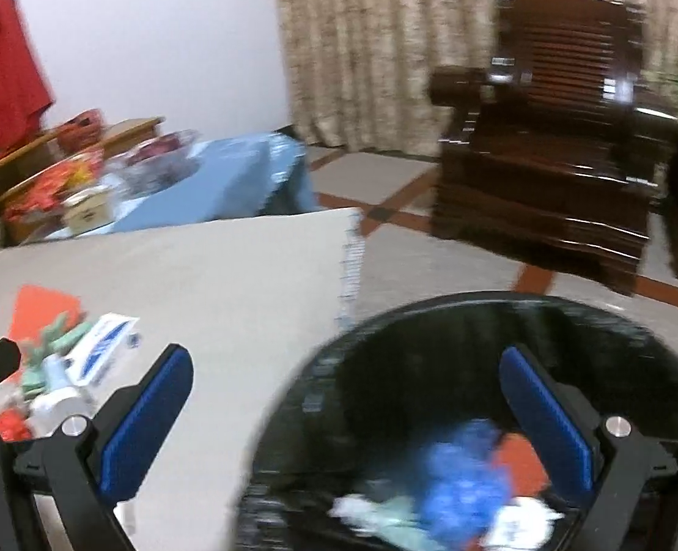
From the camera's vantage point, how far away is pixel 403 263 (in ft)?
4.22

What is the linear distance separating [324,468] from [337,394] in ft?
0.20

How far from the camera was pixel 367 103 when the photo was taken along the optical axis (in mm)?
2150

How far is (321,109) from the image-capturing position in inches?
93.51

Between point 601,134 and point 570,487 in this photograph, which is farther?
point 601,134

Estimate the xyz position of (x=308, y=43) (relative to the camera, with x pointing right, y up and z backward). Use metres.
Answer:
(-0.213, 1.536, -2.144)

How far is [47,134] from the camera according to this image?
108.7 cm

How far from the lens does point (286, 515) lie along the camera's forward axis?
18.8cm

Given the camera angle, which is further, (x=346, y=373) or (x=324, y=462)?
(x=346, y=373)

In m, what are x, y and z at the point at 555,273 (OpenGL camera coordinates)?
(0.723, -0.004, -1.107)

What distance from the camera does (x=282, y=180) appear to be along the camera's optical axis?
3.361 feet

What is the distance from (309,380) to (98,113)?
1.60 meters

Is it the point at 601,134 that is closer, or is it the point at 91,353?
the point at 91,353

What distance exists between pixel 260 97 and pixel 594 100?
2025 mm

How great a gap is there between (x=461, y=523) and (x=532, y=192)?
3.378 feet

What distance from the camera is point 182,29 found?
5.468 feet

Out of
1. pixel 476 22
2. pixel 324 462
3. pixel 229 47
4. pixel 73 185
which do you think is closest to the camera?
pixel 324 462

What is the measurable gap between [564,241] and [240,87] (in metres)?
2.07

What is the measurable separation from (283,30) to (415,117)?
1159 mm

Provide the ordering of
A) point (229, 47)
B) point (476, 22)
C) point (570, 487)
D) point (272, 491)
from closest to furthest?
1. point (570, 487)
2. point (272, 491)
3. point (476, 22)
4. point (229, 47)

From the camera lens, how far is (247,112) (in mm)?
2252

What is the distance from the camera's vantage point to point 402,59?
6.121ft

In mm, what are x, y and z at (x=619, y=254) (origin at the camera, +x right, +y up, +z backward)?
(856, 47, -913)
